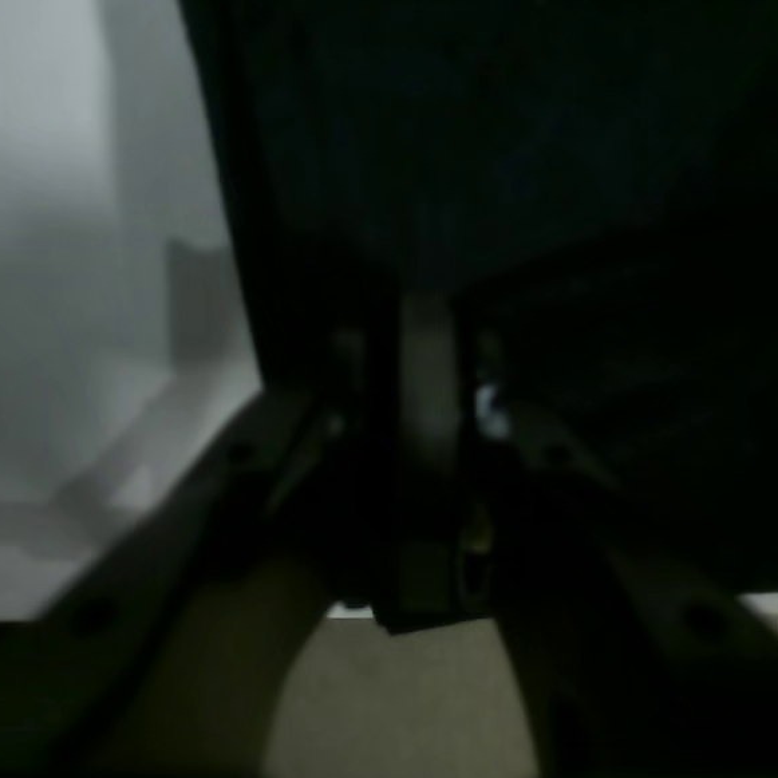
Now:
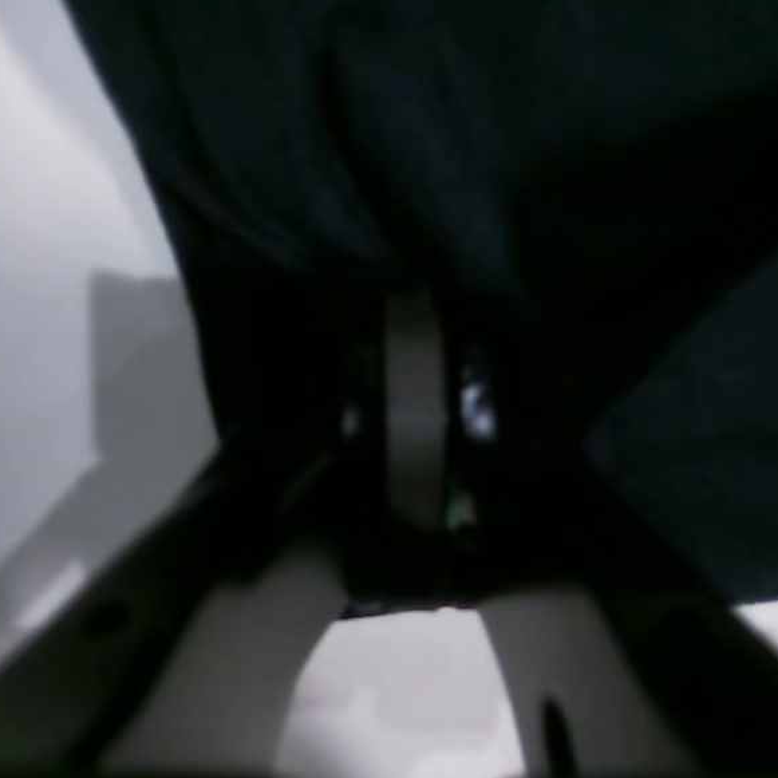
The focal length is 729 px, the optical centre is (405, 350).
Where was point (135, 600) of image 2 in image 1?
on the gripper
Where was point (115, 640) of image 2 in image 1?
on the gripper
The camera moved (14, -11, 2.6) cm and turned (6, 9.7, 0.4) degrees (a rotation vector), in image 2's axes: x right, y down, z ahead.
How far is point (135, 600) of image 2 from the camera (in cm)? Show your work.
Match in image 1: it moves with the camera, so can't triangulate
Depth ≈ 6.4 cm
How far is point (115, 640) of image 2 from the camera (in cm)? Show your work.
Match in image 1: it moves with the camera, so can't triangulate
Depth ≈ 6.0 cm
